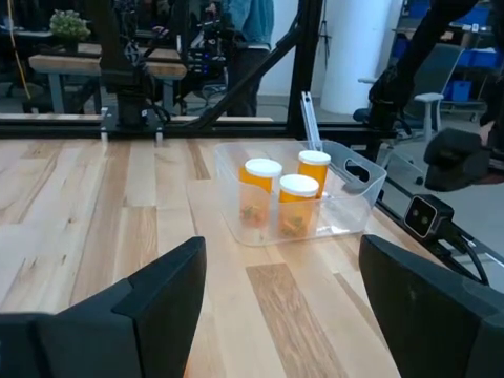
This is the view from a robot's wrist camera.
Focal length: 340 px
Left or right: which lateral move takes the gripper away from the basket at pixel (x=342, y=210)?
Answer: left
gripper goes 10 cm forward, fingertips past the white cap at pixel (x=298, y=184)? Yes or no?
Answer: No
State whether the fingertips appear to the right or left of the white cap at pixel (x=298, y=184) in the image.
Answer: left
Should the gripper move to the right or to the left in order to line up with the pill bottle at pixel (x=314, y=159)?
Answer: right
